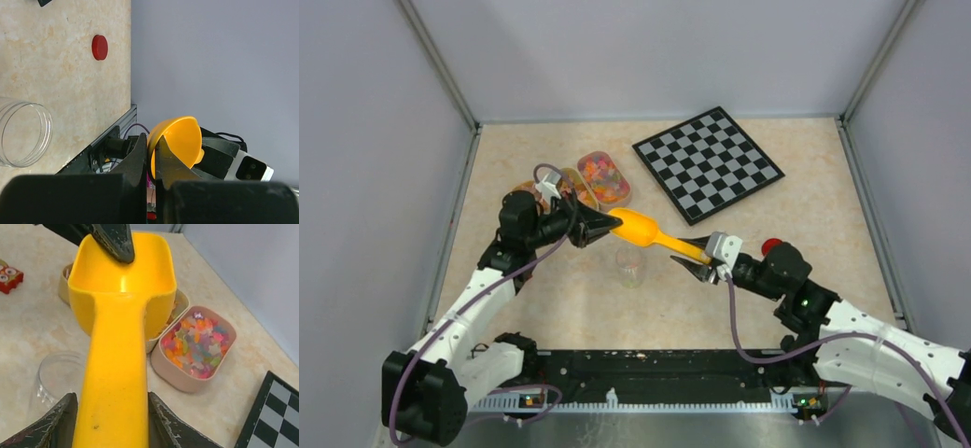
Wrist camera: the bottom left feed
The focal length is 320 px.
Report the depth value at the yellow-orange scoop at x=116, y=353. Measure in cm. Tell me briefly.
The distance from the camera to the yellow-orange scoop at x=116, y=353 is 14.4 centimetres.

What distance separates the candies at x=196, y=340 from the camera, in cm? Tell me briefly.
Along the camera's viewing axis, the candies at x=196, y=340 is 55.9 centimetres out.

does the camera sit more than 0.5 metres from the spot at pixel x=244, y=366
Yes.

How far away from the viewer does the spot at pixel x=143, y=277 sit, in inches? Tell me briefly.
The spot at pixel x=143, y=277 lies at roughly 9.0 inches from the camera.

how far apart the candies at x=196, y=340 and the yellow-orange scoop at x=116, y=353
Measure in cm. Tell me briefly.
Between the candies at x=196, y=340 and the yellow-orange scoop at x=116, y=353, the distance is 42.5 centimetres.

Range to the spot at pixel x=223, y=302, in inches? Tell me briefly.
From where the picture was taken, the spot at pixel x=223, y=302 is about 29.4 inches away.

